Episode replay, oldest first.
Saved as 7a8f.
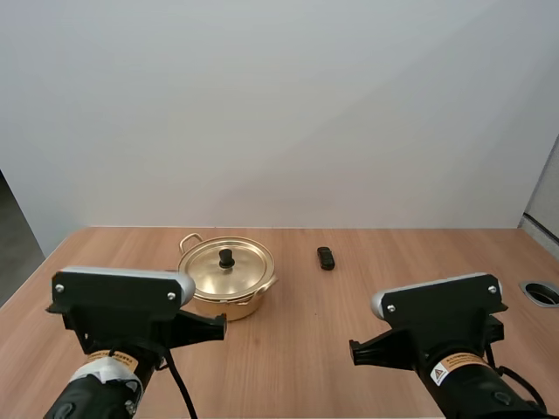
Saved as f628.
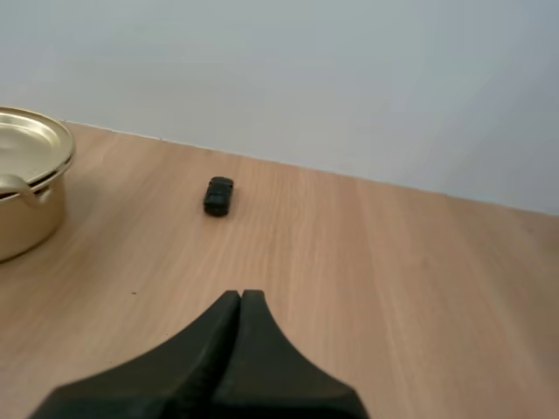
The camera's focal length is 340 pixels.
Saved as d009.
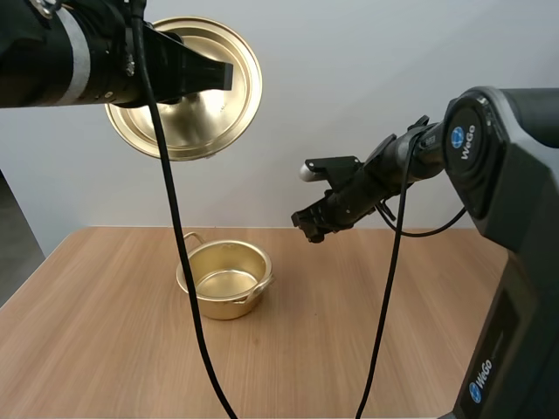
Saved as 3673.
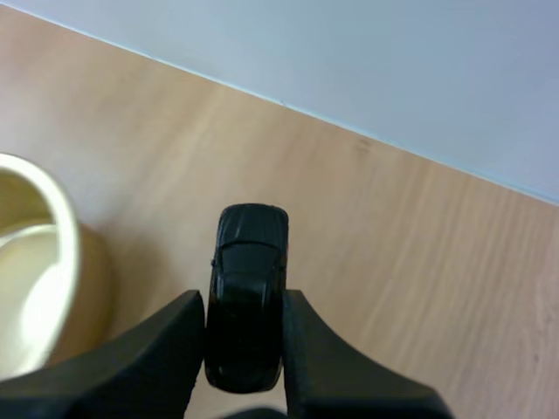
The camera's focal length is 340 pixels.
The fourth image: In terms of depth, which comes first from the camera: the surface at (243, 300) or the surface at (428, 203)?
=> The surface at (243, 300) is nearer.
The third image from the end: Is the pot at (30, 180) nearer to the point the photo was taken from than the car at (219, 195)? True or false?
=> true
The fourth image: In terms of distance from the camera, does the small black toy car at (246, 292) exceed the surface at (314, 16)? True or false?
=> false
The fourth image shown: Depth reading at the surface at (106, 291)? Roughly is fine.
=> The surface at (106, 291) sits about 220 millimetres away.
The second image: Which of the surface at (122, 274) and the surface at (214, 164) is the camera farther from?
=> The surface at (214, 164), I'd say.
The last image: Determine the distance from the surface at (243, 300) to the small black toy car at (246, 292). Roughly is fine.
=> I get 3 millimetres.
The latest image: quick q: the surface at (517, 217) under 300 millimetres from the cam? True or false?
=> true
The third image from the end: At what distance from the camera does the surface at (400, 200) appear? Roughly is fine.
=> I'd estimate 461 millimetres.
